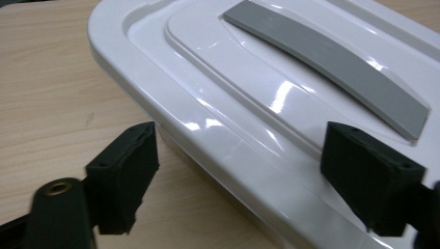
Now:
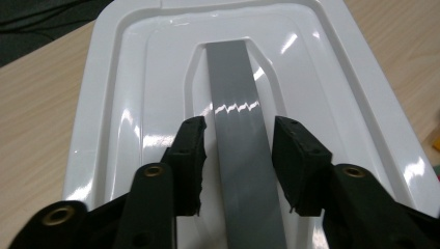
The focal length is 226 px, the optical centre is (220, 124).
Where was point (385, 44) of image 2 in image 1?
out of view
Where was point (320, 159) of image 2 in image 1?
on the gripper
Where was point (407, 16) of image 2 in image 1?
out of view
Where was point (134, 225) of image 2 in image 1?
on the gripper
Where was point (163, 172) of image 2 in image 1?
on the gripper
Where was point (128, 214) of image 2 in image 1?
on the gripper
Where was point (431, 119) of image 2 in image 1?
out of view
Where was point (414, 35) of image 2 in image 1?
out of view
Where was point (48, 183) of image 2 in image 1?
hidden
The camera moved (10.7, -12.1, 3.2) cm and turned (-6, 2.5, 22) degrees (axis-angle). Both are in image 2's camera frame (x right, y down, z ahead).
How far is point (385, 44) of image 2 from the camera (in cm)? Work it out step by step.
Same point in image 1: out of view, so can't triangulate
Estimated depth ≈ 30.8 cm
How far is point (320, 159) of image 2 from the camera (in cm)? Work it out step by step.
Same point in image 1: it moves with the camera, so can't triangulate
Estimated depth ≈ 7.4 cm
